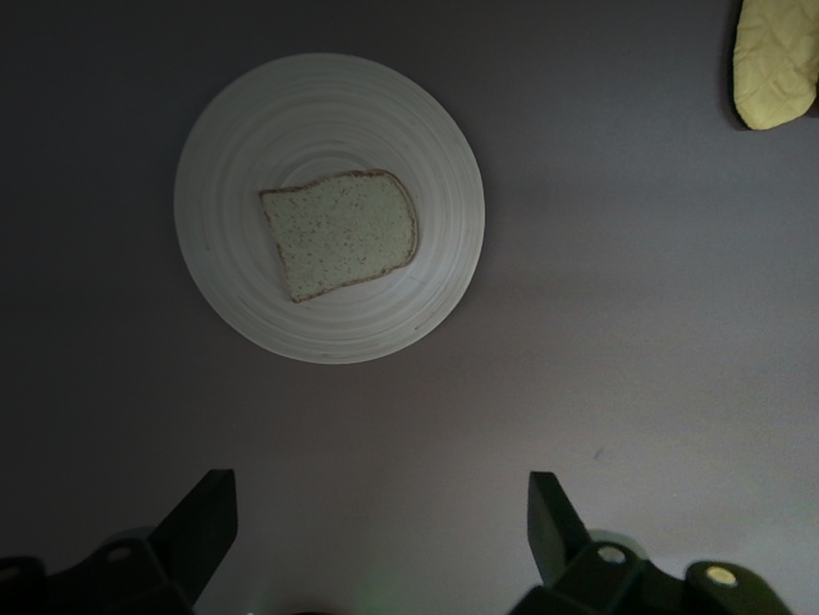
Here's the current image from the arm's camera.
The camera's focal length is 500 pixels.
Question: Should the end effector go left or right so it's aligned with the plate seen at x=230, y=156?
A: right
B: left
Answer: B: left

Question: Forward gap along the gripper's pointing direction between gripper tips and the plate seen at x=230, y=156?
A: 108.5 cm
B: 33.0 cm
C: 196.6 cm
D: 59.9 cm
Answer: B: 33.0 cm

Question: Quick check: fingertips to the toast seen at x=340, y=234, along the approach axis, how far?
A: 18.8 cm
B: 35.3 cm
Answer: B: 35.3 cm

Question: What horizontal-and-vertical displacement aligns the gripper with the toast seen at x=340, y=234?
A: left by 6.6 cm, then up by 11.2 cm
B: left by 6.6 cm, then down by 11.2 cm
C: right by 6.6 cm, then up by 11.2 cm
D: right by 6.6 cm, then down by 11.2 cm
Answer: A: left by 6.6 cm, then up by 11.2 cm

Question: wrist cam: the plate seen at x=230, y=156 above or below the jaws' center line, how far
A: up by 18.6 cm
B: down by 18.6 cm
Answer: A: up by 18.6 cm

